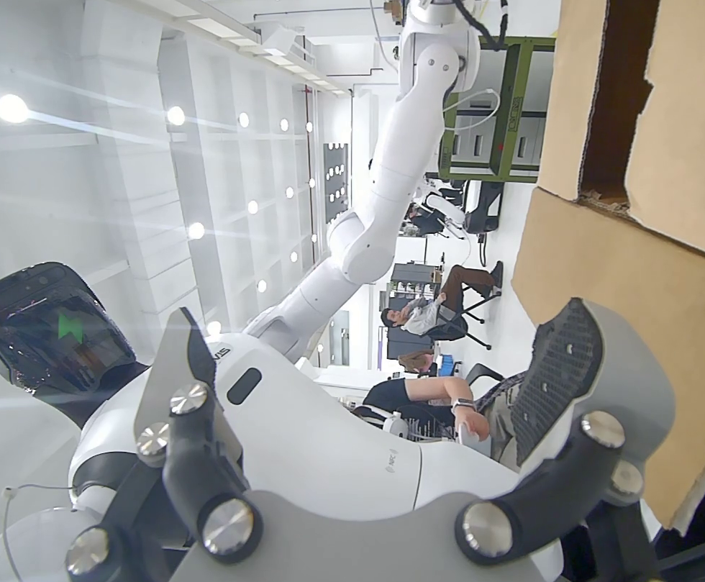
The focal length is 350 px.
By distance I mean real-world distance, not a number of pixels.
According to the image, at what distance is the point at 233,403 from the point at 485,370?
106.0 cm

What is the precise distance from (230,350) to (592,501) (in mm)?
498

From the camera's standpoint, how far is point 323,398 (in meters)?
0.534

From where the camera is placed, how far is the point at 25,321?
0.482 m

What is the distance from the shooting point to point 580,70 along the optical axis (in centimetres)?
25.4

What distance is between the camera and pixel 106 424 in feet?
1.386

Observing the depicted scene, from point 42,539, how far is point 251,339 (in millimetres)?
317

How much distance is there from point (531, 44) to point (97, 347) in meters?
1.912

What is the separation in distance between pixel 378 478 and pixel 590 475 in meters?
0.423

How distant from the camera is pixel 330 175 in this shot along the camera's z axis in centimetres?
699.2

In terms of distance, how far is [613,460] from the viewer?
0.061 meters

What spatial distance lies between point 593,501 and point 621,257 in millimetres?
188

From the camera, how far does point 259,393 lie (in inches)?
18.62

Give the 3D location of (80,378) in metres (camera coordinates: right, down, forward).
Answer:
(-0.400, 0.128, 0.506)

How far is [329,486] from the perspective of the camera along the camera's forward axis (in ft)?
1.358

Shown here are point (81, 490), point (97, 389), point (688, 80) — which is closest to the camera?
point (688, 80)

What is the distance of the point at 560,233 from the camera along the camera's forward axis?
0.920 ft

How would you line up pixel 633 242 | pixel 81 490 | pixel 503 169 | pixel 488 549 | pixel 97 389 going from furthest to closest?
pixel 503 169 > pixel 97 389 > pixel 81 490 > pixel 633 242 > pixel 488 549

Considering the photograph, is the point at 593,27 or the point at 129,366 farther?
the point at 129,366

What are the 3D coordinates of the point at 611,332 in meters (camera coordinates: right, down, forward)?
(0.059, 0.010, 0.073)

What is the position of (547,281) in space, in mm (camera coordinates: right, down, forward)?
(177, -9, 301)

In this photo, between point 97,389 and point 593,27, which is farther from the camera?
point 97,389

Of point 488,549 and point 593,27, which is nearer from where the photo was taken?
point 488,549
